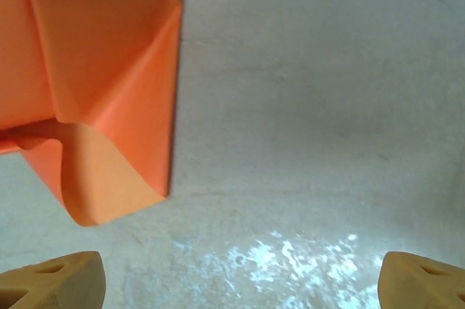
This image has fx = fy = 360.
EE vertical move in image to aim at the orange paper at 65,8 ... up
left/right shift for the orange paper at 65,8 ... 2.1 in to the left
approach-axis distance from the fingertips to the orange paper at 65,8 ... 1.6 in
